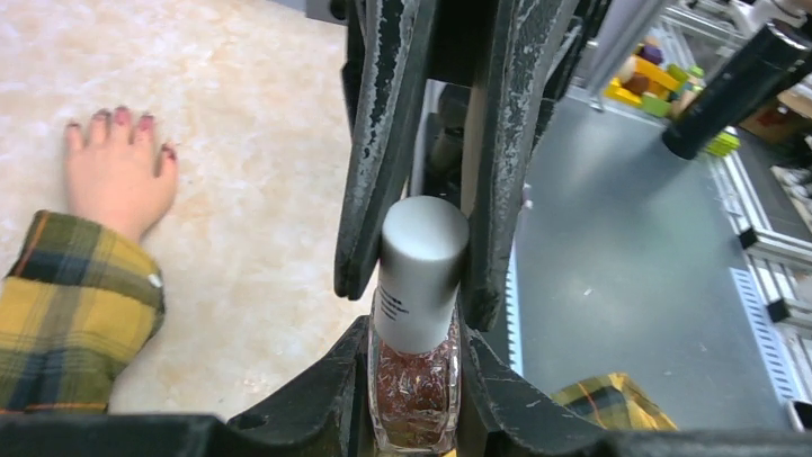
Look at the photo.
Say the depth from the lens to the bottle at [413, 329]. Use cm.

Approximately 10 cm.

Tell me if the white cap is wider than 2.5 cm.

No.

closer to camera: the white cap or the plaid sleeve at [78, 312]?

The white cap.

